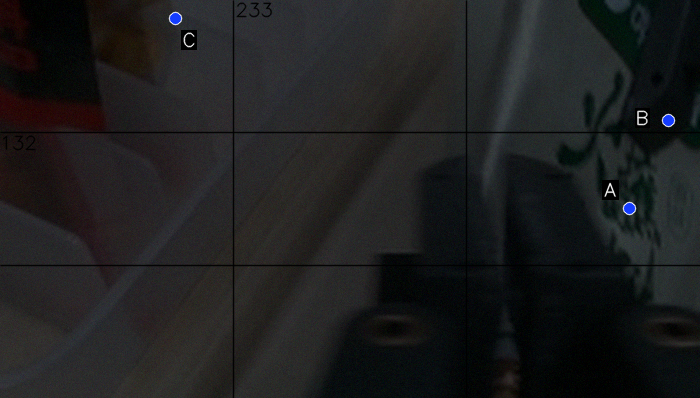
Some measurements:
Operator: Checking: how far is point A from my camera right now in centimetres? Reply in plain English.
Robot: Approximately 15.8 cm.
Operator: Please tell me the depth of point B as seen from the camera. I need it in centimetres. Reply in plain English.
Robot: Maybe 15.8 cm.
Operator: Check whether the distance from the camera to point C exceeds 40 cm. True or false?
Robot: False
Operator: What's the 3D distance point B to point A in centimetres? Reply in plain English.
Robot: My estimate is 2.3 cm.
